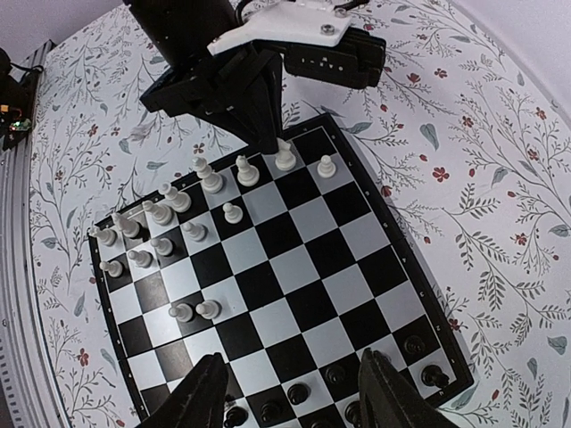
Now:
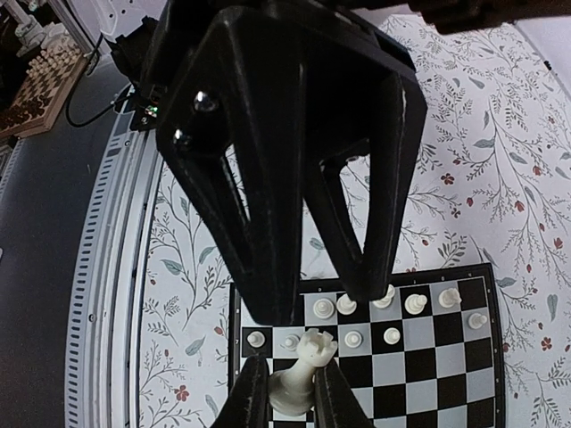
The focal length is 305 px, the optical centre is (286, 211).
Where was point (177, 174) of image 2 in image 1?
moved
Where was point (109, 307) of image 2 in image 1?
[15, 305]
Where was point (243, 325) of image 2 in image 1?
[103, 261]
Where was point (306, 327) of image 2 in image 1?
[152, 239]
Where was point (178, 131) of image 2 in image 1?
moved
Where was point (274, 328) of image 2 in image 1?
[127, 252]
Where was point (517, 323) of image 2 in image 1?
[391, 162]
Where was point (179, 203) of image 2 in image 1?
[46, 188]
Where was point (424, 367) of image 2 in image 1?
[283, 236]
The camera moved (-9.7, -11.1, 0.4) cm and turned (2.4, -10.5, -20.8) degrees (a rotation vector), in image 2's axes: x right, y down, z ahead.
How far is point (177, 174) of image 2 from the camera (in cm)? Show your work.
In image 1: it moved, so can't triangulate
Depth ≈ 10.0 cm
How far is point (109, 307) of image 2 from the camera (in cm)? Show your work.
In image 1: (15, 305)
Lens distortion: too large to triangulate
Depth ≈ 33.2 cm
